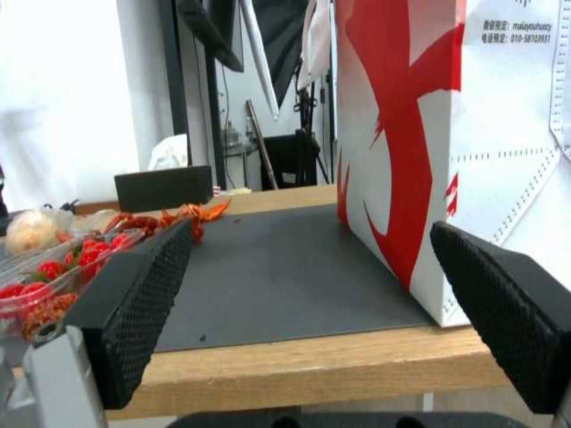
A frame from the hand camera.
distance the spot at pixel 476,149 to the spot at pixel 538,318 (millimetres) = 120
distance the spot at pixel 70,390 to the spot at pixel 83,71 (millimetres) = 934
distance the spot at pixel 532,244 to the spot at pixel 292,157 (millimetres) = 2450
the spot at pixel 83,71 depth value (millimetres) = 774
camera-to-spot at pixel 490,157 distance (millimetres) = 169
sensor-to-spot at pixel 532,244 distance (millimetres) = 181
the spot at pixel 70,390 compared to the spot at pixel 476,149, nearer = spot at pixel 70,390
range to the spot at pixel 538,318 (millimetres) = 71
